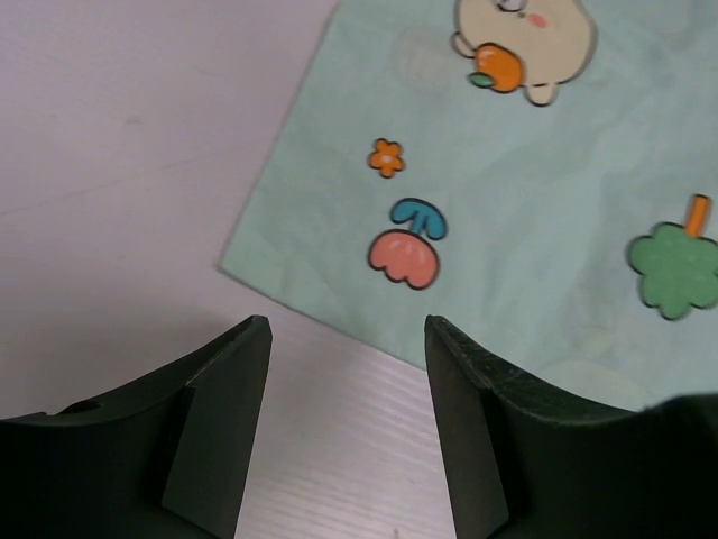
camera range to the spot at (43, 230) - 173 mm
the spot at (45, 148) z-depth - 174 mm
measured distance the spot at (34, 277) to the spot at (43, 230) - 19 mm
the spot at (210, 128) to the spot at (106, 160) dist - 44 mm
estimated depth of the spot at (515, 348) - 202 mm
